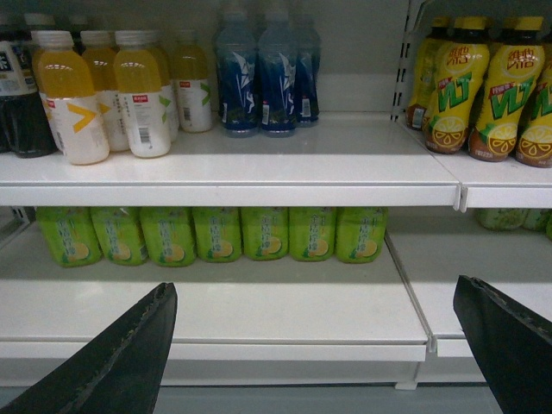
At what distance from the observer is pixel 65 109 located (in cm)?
49.2

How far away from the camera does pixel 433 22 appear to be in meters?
0.647

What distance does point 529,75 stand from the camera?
49.0 cm

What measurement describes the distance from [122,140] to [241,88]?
22.7 cm

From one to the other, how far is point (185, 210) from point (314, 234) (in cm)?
26.1

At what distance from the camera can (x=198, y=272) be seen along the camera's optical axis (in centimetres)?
71.8

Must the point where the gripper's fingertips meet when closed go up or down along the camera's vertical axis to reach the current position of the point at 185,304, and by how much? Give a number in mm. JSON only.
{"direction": "down", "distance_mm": 148}

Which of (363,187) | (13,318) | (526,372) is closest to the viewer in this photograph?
(526,372)

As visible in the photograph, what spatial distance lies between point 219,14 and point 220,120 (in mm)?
208

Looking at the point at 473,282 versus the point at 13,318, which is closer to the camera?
the point at 473,282

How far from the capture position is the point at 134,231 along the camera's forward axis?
694mm

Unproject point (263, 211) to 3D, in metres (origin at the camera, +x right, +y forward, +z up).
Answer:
(-0.039, 0.687, 0.003)

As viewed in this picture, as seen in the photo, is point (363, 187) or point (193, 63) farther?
point (193, 63)

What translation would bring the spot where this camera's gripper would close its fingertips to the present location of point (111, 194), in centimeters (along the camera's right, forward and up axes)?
(-25.3, 38.7, 4.9)

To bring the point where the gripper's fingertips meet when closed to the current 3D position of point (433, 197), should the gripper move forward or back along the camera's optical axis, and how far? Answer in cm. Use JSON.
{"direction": "forward", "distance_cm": 39.2}

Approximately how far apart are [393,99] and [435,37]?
0.162 metres

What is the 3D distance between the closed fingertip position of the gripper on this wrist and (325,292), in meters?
0.593

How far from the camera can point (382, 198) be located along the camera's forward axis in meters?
0.492

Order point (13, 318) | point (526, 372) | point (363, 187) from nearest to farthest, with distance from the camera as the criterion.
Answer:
point (526, 372), point (363, 187), point (13, 318)

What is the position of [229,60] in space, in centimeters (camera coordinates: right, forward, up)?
(-9.5, 60.8, 27.0)

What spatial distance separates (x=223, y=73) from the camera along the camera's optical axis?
625mm

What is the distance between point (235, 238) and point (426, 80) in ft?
1.598

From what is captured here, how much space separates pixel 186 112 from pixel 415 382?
692 mm

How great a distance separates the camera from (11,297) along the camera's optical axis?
2.165 feet

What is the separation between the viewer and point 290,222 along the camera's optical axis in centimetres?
71.3

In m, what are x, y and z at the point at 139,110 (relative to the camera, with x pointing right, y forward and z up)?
(-0.219, 0.523, 0.156)

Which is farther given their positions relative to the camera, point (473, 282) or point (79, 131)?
point (79, 131)
